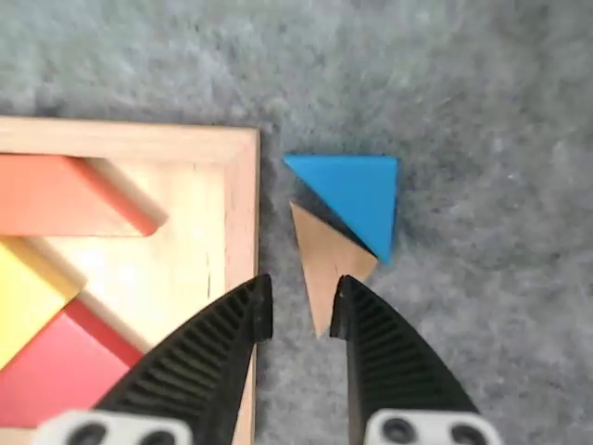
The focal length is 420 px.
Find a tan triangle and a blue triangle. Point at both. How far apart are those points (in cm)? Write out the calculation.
Tan triangle: pixel (330, 257), depth ≈ 14.0 cm
Blue triangle: pixel (357, 185), depth ≈ 12.9 cm
Gap in the image plane ≈ 2.4 cm
Depth gap = 14.0 - 12.9 = 1.1 cm
Straight-line distance = sqrt(gap in the image plane^2 + depth gap^2) = sqrt(2.4^2 + 1.1^2) = 2.6 cm
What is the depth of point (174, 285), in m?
0.15
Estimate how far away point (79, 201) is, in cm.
12.9
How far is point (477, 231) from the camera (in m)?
0.14
